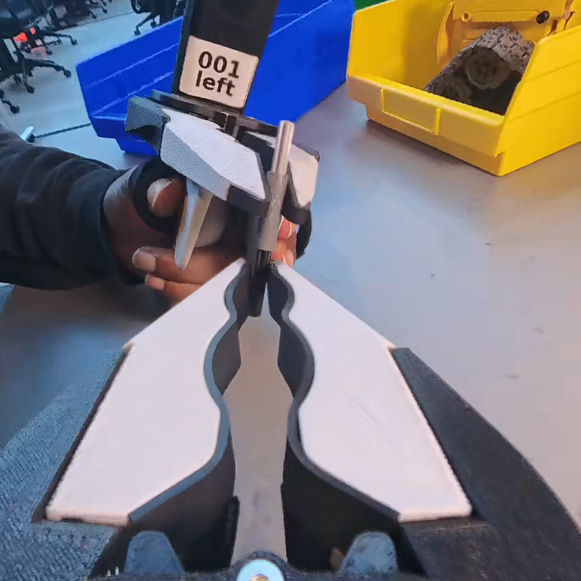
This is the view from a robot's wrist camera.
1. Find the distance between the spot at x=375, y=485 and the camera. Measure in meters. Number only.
0.067
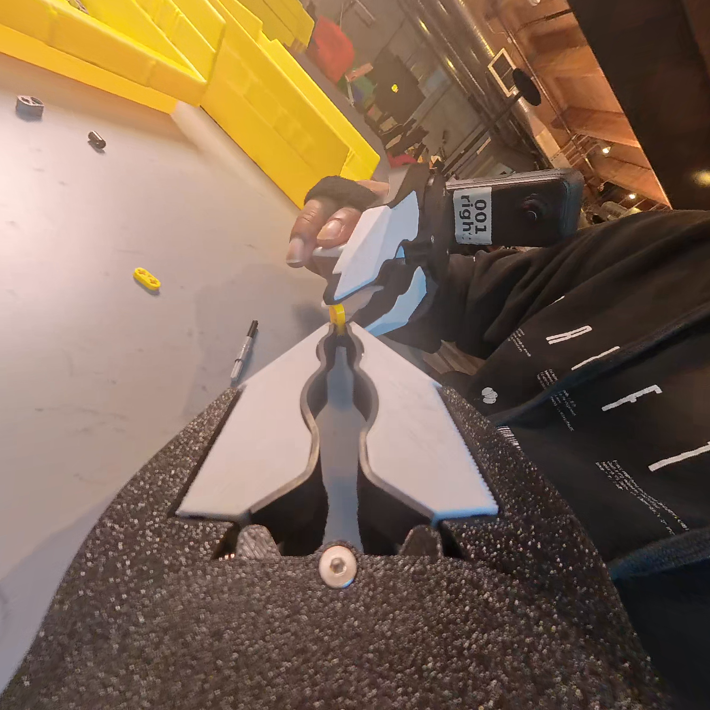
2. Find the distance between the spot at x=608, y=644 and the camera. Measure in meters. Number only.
0.047
